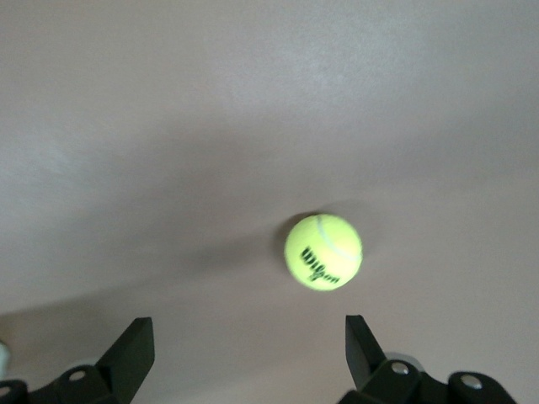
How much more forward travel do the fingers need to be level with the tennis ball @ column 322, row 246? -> 10.6 cm.
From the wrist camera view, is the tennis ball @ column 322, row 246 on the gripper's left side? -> No.
